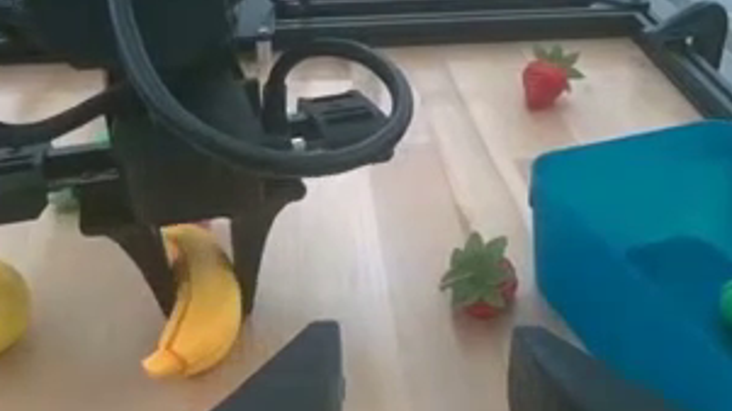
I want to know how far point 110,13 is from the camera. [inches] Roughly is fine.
10
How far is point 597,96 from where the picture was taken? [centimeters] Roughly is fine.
59
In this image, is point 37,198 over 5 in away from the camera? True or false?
true
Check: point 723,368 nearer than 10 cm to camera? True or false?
false
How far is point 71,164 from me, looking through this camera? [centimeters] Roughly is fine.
34
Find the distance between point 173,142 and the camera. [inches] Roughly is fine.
11
